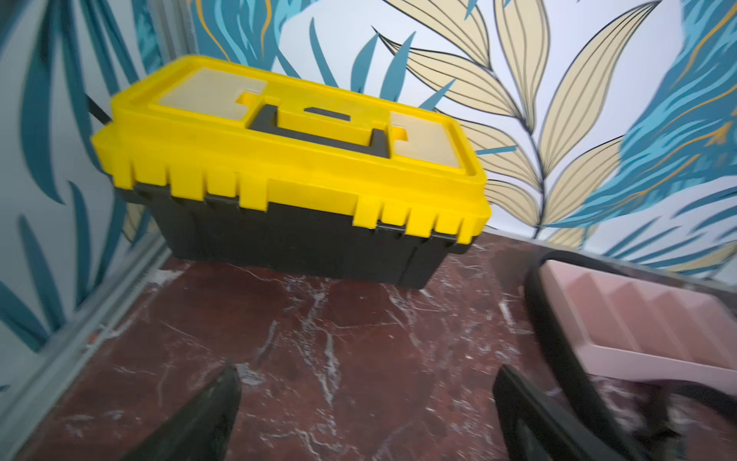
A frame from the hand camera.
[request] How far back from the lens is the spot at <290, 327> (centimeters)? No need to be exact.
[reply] From where the picture was taken, the spot at <290, 327> is about 30 centimeters away.
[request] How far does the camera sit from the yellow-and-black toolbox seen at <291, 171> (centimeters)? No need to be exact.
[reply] Relative to the camera, the yellow-and-black toolbox seen at <291, 171> sits at a depth of 22 centimeters.
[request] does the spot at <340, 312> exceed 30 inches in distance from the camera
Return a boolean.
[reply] false
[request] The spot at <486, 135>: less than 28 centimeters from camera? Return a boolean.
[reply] false
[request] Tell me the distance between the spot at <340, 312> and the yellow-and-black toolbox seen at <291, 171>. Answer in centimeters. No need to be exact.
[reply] The distance of the spot at <340, 312> from the yellow-and-black toolbox seen at <291, 171> is about 18 centimeters.
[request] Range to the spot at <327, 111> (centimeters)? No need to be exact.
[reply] From the lens, the spot at <327, 111> is about 28 centimeters away.
